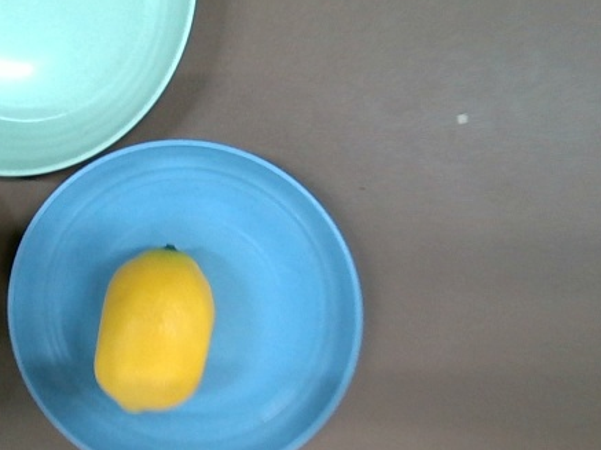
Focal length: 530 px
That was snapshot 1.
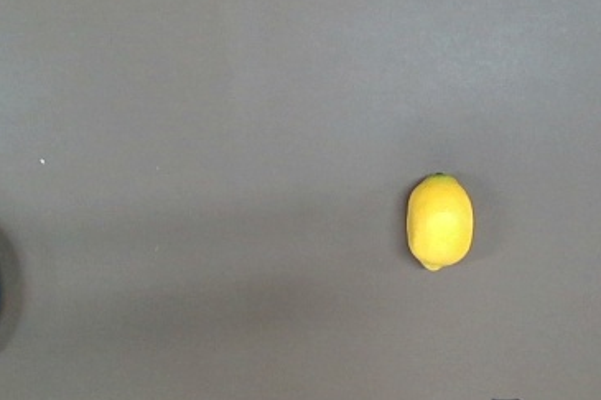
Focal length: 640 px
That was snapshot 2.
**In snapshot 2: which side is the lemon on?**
right

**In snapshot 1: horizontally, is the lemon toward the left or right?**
left

